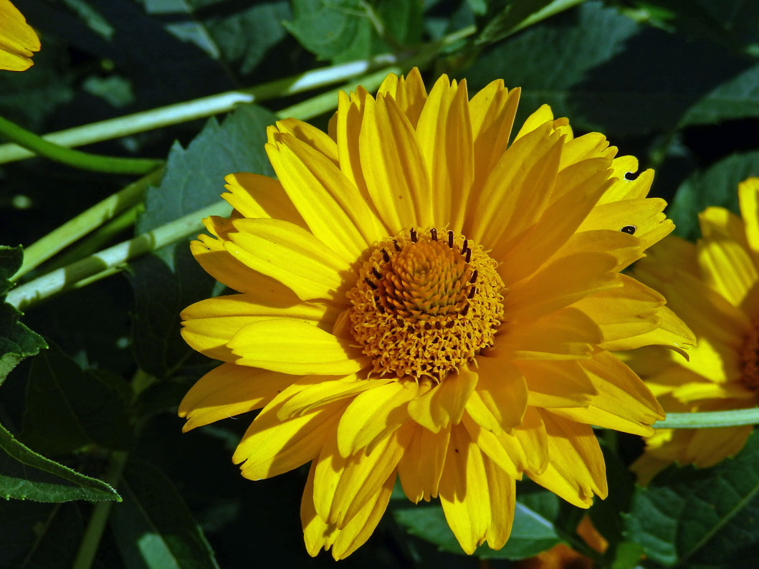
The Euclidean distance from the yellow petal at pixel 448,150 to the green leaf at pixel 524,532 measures 2.7 inches.
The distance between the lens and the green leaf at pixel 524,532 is 7.9 inches.
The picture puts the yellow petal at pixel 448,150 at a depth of 6.8 inches.
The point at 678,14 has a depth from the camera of 9.1 inches.
